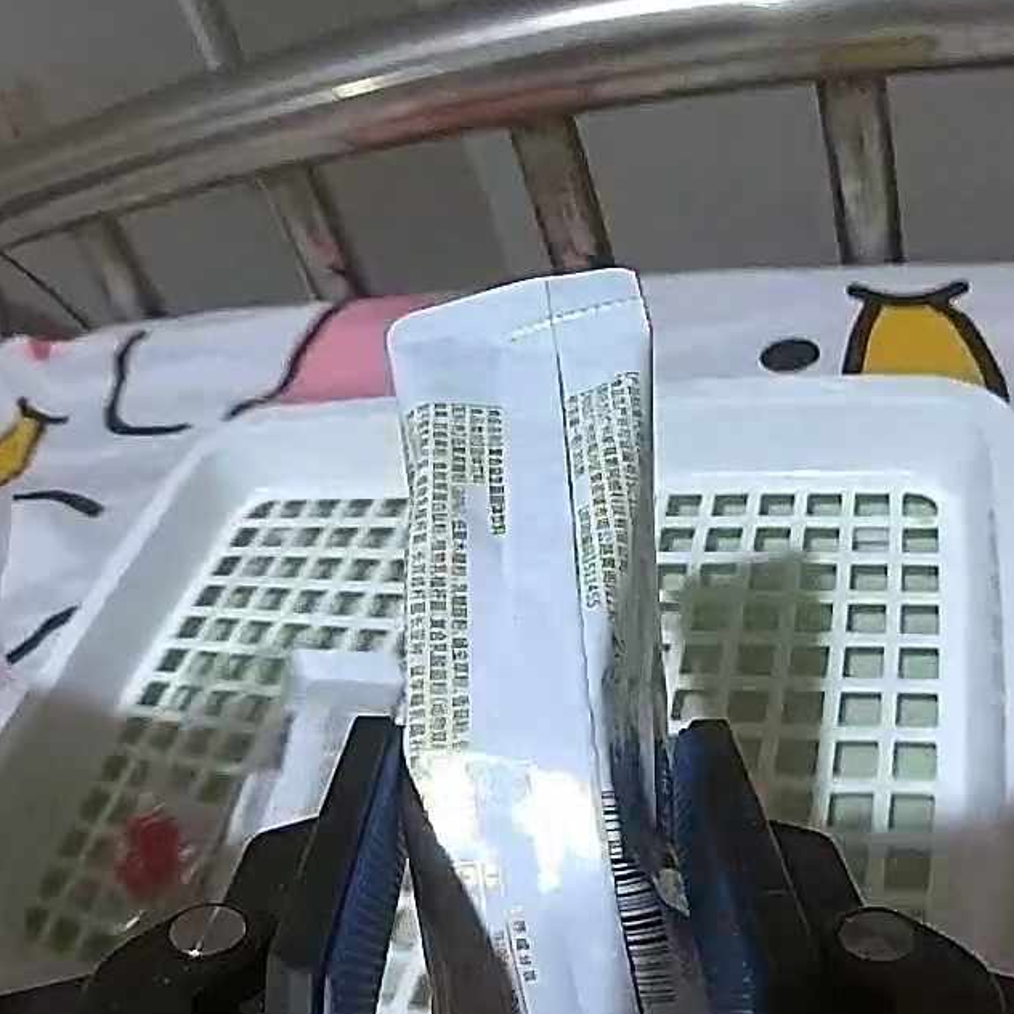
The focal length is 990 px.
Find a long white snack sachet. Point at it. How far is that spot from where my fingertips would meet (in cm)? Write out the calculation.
Where the fingertips would meet: pixel (536, 765), depth ≈ 12.9 cm
Long white snack sachet: pixel (568, 1009), depth ≈ 9.9 cm
Forward = object depth - fingertip depth = 9.9 - 12.9 = -3.0 cm
Right of the fingertips ≈ 0.3 cm
Down from the fingertips ≈ 2.1 cm
Total distance = √(forward² + right² + down²) = √((-3.0)² + 0.3² + 2.1²) = 3.7 cm
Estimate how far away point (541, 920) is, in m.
0.104
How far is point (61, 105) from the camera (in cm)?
80.0
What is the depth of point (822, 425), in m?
0.312
